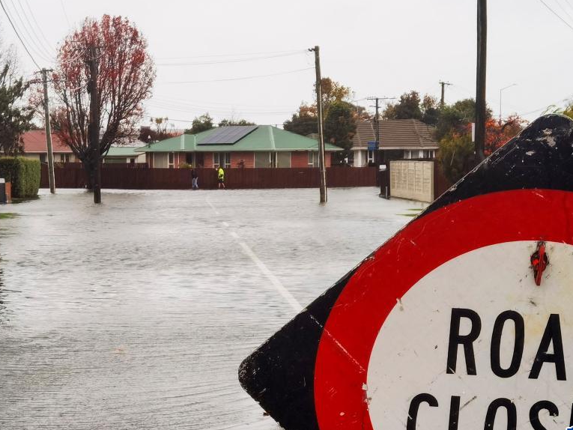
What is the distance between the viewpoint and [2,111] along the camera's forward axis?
48471 mm

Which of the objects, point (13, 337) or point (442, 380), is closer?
point (442, 380)

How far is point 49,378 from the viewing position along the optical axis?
8.10 metres

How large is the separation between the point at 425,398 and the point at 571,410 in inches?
11.3

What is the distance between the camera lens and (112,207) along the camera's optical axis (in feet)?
145

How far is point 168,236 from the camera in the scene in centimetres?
2555

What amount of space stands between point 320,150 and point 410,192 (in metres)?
5.85

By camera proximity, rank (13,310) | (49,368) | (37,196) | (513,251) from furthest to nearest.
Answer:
(37,196) → (13,310) → (49,368) → (513,251)

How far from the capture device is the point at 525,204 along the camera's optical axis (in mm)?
2086

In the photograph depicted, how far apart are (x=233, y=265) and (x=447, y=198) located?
15.7 meters

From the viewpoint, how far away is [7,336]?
10.2 meters

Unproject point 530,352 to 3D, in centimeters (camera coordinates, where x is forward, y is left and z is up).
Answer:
(211, -48, -27)

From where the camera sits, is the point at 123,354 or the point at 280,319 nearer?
the point at 123,354

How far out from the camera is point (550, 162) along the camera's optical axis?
208 cm

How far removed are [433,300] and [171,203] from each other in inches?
1894

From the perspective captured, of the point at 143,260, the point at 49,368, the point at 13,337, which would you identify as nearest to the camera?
the point at 49,368

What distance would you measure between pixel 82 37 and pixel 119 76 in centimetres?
394

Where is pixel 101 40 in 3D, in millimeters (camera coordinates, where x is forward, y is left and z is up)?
(75565, 12968, 12207)

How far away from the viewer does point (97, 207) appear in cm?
4492

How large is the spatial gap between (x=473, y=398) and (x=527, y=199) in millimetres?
410

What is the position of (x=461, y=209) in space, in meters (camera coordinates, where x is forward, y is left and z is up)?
(2.12, -0.35, 0.01)

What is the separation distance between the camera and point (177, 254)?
20.2 metres

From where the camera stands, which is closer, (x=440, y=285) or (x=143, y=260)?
(x=440, y=285)
